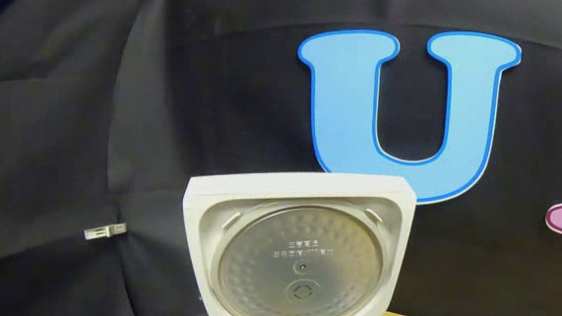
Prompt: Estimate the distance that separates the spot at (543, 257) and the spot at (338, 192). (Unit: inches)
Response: Around 16 inches.

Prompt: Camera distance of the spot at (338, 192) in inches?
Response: The camera is 12 inches from the spot at (338, 192).

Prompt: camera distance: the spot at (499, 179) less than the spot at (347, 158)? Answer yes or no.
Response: yes

